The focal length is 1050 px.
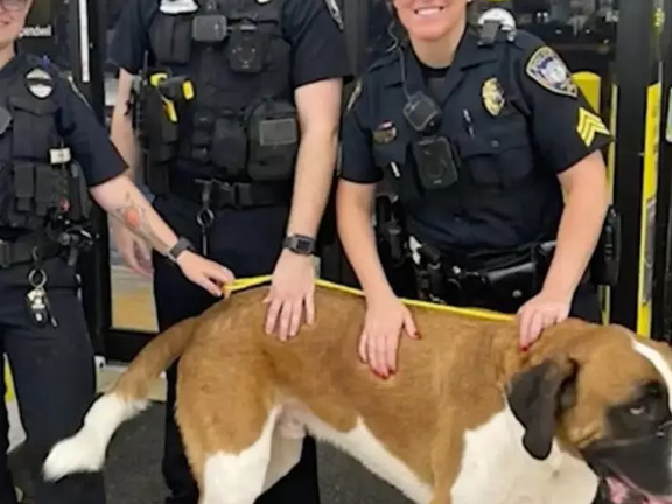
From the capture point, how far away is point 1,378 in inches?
103

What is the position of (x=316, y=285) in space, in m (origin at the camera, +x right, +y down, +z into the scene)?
(-0.05, 0.08, 2.54)

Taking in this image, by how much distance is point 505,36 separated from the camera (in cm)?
229

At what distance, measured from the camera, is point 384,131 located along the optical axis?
7.71 feet

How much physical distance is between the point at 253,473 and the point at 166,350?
0.38m

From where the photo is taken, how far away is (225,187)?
272cm

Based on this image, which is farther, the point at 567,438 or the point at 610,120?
the point at 610,120

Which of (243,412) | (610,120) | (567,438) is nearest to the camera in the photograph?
(567,438)

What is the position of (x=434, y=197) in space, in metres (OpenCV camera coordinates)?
(0.22, -0.12, 2.39)

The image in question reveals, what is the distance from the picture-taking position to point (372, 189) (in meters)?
2.49

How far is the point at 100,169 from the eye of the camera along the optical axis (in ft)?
8.49

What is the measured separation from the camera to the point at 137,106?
2791 mm

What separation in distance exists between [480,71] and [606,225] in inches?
18.0

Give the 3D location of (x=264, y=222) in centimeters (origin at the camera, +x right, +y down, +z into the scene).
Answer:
(-19, -8, 276)

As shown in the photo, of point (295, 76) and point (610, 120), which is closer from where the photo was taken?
point (295, 76)

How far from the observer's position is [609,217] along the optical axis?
2415 mm

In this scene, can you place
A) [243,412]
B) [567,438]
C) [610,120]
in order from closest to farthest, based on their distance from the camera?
[567,438] → [243,412] → [610,120]

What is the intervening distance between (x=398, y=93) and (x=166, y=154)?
716mm

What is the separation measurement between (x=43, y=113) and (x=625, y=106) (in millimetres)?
1633

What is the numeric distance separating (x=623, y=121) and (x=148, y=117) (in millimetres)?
1358

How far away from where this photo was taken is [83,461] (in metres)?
2.42

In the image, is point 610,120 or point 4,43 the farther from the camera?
point 610,120

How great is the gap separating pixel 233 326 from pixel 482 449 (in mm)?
675
